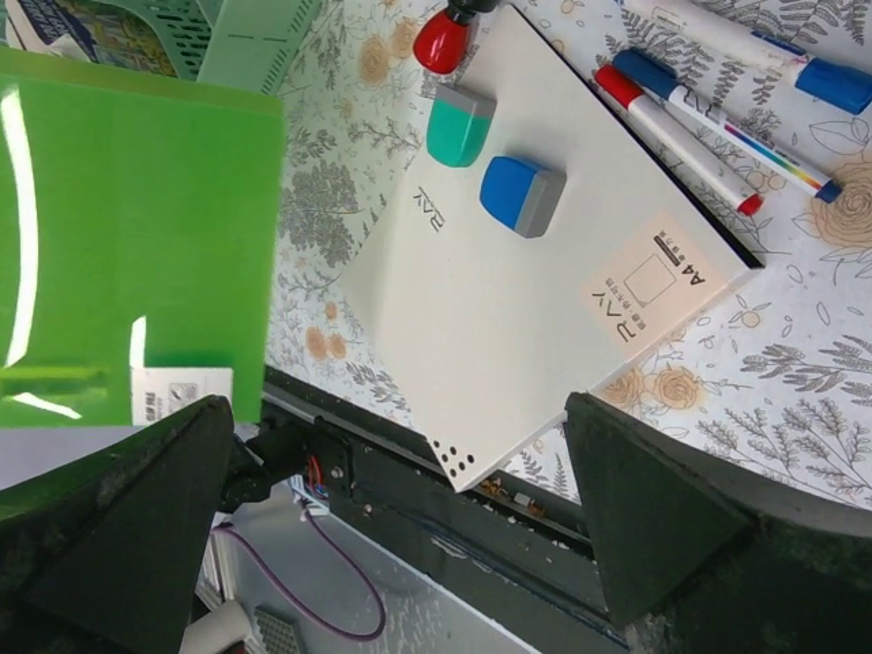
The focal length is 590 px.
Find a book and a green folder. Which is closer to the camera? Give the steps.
Book: at (508, 319), depth ≈ 44.2 cm
Green folder: at (48, 190), depth ≈ 35.8 cm
Comparison: 35.8 < 44.2
Closer to the camera: green folder
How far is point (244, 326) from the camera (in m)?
0.426
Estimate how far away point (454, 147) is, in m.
0.426
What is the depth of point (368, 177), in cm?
53.8
